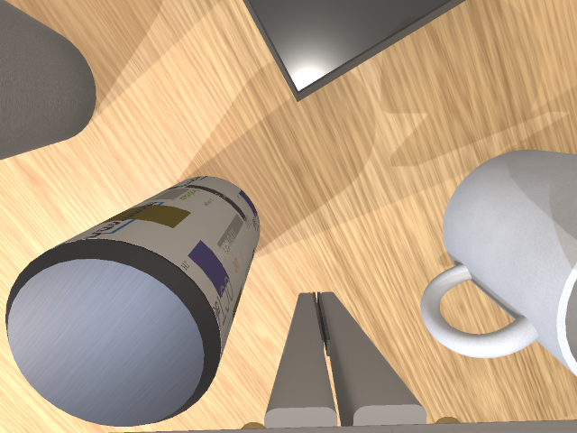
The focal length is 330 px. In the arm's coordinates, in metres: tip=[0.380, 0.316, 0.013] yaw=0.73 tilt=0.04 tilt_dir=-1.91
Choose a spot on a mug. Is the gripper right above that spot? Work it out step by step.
Mug: at (514, 254)
Where the gripper would land: (308, 226)
Gap right in the image ≈ 0.086 m
Gap up in the image ≈ 0.008 m, after correcting for the viewing angle (in raw pixels, the point is below the landing spot)
Image right, in the arm's axes = (cos(yaw), sin(yaw)) = (cos(0.73), sin(0.73)) = (0.745, 0.667)
Image up, in the arm's axes = (-sin(yaw), cos(yaw)) = (-0.667, 0.745)
Move = gap right · image right + gap up · image up = 0.086 · (0.745, 0.667) + 0.008 · (-0.667, 0.745) = (0.059, 0.063) m
Goal = tip + move = (0.380, 0.316) + (0.059, 0.063) = (0.439, 0.379) m
Distance to move = √(0.059² + 0.063²) = 0.086 m
Lined up (within 0.02 m)? 0.086 ≥ 0.02, so no
